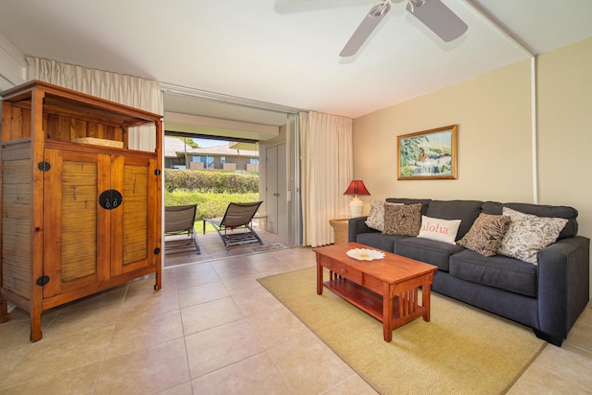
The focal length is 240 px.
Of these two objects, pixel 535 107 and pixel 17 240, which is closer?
pixel 17 240

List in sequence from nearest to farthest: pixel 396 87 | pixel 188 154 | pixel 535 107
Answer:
pixel 535 107, pixel 396 87, pixel 188 154

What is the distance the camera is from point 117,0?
5.71 feet

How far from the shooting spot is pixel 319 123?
4320 mm

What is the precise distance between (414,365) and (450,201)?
85.7 inches

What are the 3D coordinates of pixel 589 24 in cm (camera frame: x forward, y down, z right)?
(203, -144, 244)

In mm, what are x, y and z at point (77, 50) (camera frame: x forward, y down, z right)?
(2331, -1435, -2141)

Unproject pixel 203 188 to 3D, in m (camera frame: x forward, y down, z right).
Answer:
(6.68, -0.25, -2.60)

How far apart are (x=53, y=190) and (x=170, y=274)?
1590 mm

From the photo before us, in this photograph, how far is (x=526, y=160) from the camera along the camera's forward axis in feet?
8.49

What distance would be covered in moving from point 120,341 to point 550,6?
3.98 m

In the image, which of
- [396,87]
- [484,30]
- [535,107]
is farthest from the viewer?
[396,87]

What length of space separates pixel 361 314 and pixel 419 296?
0.74 metres

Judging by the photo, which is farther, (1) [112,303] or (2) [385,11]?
(1) [112,303]

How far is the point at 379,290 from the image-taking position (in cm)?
173

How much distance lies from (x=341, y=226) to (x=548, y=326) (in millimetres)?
2563

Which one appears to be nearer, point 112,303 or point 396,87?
point 112,303

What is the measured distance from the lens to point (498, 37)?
220 centimetres

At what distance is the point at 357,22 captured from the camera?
78.6 inches

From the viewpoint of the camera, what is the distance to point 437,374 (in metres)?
1.36

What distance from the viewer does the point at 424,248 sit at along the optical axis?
7.98 feet

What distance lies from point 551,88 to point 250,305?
143 inches

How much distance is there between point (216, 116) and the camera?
4707 mm
